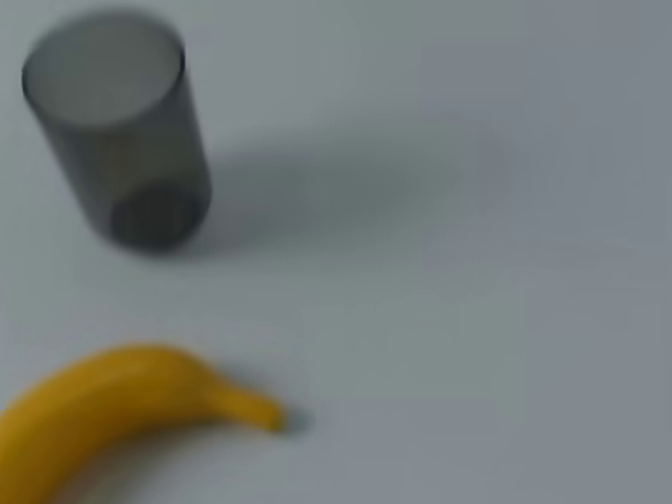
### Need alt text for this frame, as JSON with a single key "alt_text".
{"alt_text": "A translucent grey cup and a yellow banana on a plain light grey surface, slightly blurred"}

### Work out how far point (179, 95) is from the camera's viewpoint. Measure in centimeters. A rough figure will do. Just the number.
41

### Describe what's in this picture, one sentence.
A slightly blurry view of a smoky see-through cup standing on a plain grey surface, with a yellow banana partly cut off at the lower left.

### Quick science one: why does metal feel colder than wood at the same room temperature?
Metal conducts heat away from your skin faster than wood does.

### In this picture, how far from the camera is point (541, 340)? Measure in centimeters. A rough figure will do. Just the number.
45

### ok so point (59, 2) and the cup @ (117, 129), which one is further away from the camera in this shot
point (59, 2)

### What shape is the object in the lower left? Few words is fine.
Curved, tapering to a narrow tip

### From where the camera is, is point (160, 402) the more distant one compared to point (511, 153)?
No

